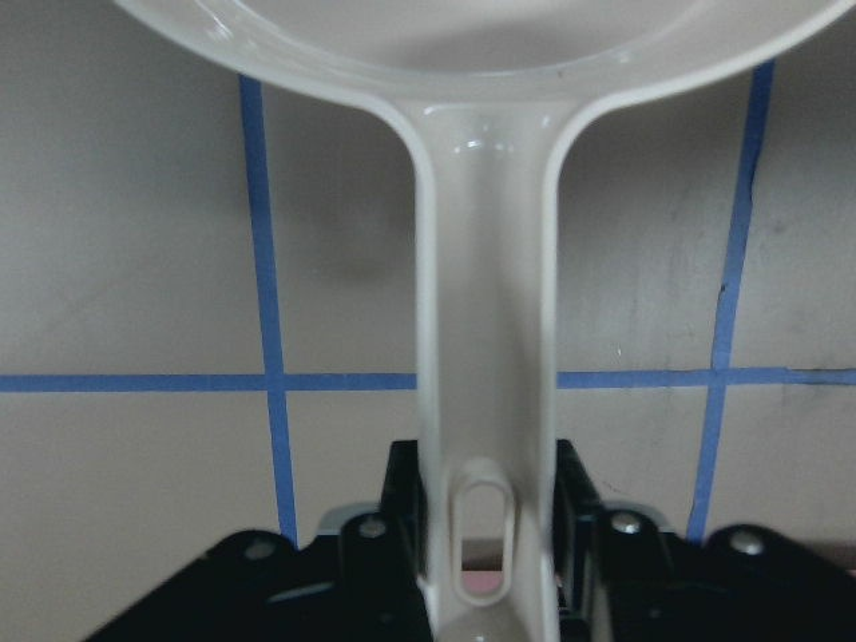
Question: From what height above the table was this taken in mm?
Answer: 304 mm

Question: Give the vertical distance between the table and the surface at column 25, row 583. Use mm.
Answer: 0 mm

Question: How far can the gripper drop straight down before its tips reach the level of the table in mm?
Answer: 165 mm

